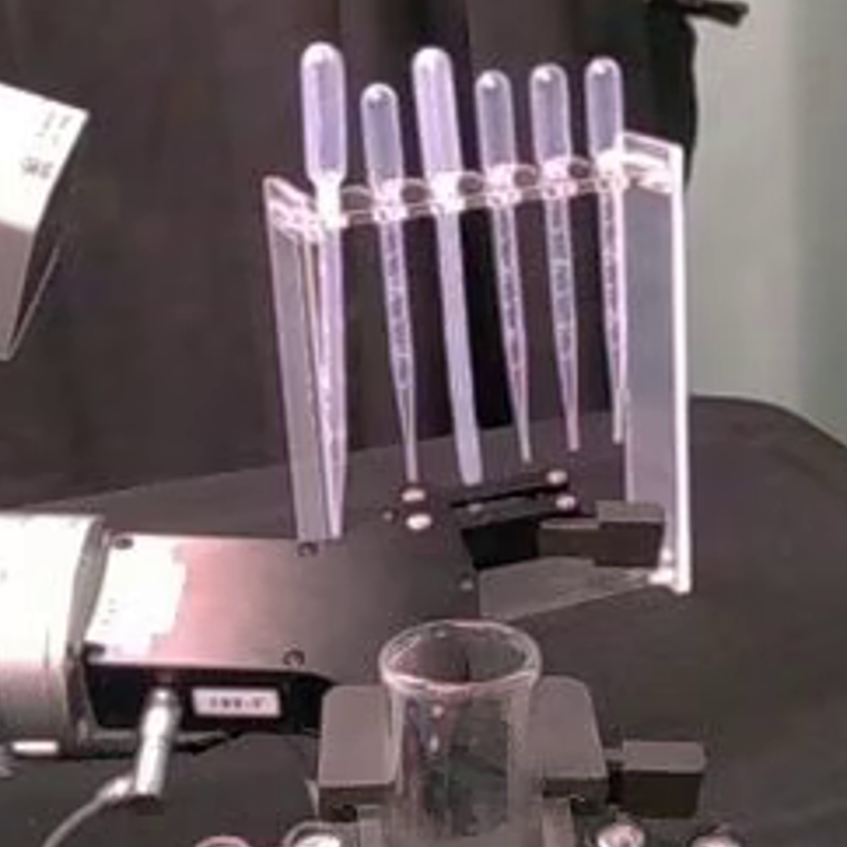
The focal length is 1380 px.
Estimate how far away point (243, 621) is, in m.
0.345
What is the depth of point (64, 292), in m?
1.211
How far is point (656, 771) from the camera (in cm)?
30.7
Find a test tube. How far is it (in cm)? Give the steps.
Pixel: (456, 715)
Edge pixels: (386, 821), (543, 818)
Size in pixels = sqrt((543 - 386)^2 + (821 - 818)^2) = 157 px
Actual size ≈ 1.7 cm
Depth = focal length * actual size / size in pixels = 1380 * 1.7 / 157 = 14.9 cm
